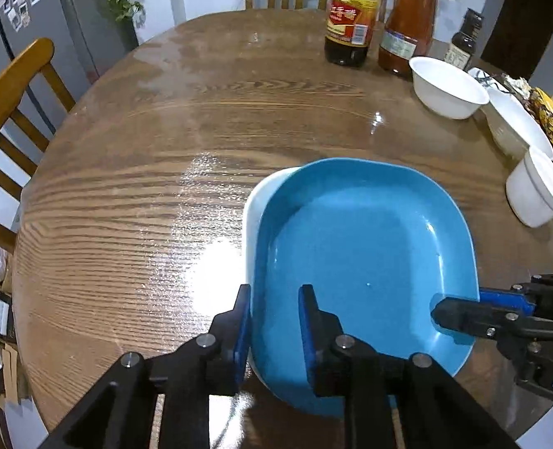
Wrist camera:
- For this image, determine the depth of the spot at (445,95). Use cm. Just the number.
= 21.2
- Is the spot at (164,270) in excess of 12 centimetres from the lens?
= yes
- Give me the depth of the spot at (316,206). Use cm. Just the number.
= 15.0
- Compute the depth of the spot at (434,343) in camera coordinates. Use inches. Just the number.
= 4.5
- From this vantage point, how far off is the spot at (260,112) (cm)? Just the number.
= 23.8
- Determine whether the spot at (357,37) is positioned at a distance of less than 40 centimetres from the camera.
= yes
